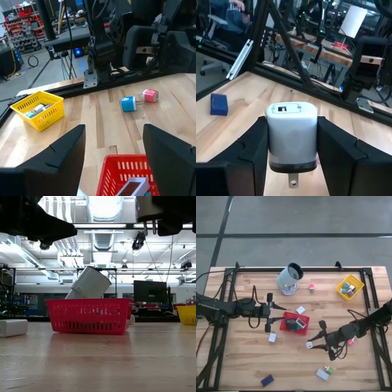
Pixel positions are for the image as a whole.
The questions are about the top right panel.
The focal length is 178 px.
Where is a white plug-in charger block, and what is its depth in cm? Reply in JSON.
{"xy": [290, 133], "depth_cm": 9.8}
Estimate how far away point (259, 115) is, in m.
0.416
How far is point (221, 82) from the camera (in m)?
0.495
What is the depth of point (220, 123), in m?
0.349
